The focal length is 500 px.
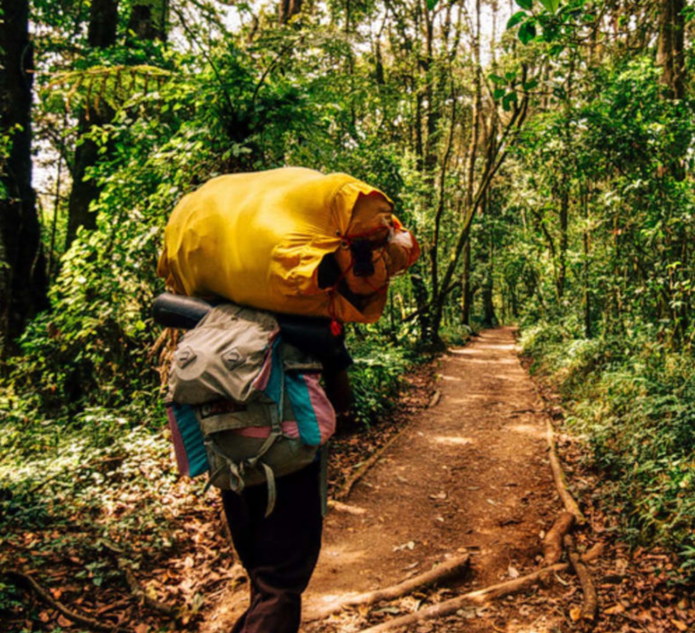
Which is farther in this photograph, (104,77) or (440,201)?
(440,201)

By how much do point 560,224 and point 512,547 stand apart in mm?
12224

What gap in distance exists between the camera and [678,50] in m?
8.69

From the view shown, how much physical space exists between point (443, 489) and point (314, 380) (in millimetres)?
4293

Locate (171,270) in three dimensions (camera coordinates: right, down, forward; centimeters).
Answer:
(-88, -23, 247)

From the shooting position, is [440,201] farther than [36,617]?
Yes

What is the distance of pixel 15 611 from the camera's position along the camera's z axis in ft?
10.4

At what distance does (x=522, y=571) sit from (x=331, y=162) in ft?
15.6

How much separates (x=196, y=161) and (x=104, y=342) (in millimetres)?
2690

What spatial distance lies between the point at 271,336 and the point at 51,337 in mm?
6191

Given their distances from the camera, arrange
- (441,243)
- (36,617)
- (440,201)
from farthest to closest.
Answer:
(441,243)
(440,201)
(36,617)

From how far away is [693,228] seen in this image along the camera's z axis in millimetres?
7470

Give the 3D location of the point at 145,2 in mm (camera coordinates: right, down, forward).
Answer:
(-2416, -3754, 5906)

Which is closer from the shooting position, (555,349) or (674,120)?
(674,120)

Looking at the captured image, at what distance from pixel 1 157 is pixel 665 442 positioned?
8.88 meters

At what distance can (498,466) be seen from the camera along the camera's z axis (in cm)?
643

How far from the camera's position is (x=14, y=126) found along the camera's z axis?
7.76 m

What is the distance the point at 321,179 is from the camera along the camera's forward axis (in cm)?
214

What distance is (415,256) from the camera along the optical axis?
2.30 metres

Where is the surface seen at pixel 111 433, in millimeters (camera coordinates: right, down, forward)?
(-2689, 1332, 5647)

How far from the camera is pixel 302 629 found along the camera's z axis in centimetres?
332

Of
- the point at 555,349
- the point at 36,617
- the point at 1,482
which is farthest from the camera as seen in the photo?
the point at 555,349

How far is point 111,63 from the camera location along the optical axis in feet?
22.7
